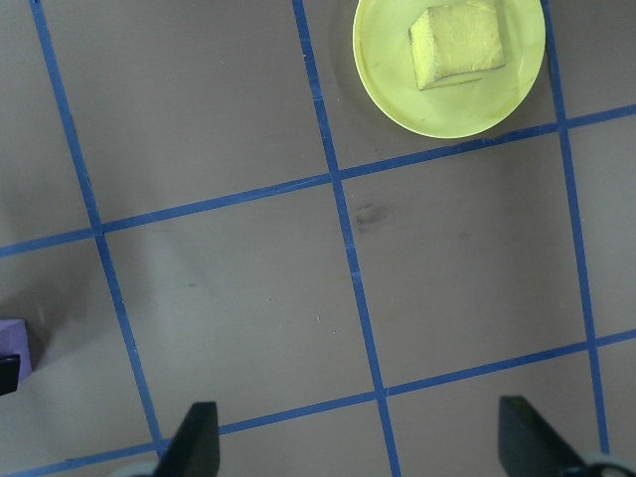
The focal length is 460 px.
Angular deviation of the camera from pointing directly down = 9 degrees
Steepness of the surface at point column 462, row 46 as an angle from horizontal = 1 degree
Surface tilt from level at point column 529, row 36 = 31 degrees
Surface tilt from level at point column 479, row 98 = 8 degrees
